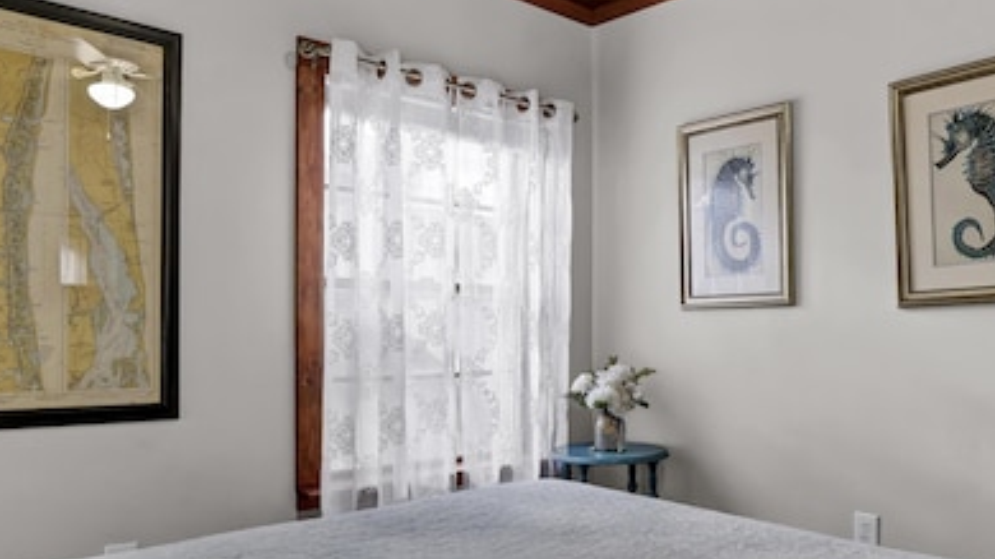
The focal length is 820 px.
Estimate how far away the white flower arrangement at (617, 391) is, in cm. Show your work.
Endpoints: (569, 385), (650, 405)
Physical size: about 31.5 cm
Size in the image = sqrt((650 - 569)^2 + (405 - 385)^2) = 83 px
Depth = focal length * physical size / size in the image = 820 * 31.5 / 83 = 311.2 cm
